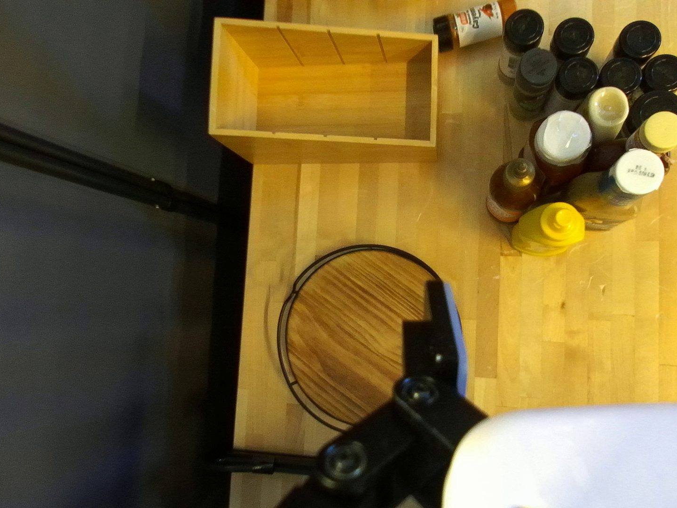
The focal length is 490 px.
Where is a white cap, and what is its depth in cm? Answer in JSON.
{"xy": [564, 133], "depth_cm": 51.1}
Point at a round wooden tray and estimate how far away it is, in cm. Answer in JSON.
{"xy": [358, 293], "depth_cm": 65.4}
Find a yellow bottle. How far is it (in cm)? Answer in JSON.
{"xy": [549, 228], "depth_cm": 51.7}
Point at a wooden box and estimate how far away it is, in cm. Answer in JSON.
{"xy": [323, 94], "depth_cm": 70.1}
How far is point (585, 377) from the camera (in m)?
0.627
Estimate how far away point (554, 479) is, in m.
0.070
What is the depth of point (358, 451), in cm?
9.6
